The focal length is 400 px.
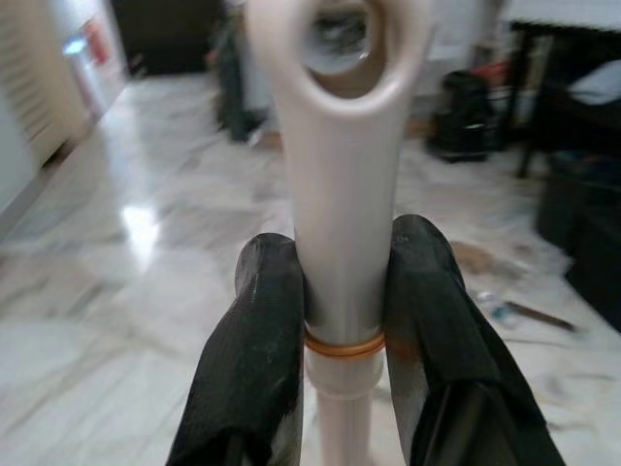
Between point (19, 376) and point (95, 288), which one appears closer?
point (19, 376)

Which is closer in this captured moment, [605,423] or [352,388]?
[352,388]

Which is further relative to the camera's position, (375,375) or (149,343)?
(149,343)

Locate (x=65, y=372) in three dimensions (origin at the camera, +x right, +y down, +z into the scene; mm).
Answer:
(-625, 354, 993)

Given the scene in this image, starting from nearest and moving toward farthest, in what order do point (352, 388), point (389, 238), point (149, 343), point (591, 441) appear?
point (389, 238) → point (352, 388) → point (591, 441) → point (149, 343)

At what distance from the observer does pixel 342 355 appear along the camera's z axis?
3.67 inches

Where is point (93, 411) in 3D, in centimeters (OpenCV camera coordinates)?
(-50.7, 41.3, 90.8)

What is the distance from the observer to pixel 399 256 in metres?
0.090

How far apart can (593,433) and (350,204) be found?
1.064 metres

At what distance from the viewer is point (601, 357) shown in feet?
3.250

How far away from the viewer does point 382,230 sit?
79 mm

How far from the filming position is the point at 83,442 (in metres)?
0.854

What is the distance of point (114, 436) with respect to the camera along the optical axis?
0.860 meters

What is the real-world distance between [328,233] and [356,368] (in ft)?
0.136

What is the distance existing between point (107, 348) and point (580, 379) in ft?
3.904

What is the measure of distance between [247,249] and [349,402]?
53 millimetres

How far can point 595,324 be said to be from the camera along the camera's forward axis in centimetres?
108.7

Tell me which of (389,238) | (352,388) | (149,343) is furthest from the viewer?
(149,343)

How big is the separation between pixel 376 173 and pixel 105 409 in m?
1.059

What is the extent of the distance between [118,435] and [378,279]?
99.2 centimetres

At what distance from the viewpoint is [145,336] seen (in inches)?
42.48

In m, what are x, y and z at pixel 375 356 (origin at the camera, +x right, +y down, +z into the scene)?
(0.015, 0.031, 0.100)

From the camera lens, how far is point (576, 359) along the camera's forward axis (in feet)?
3.232
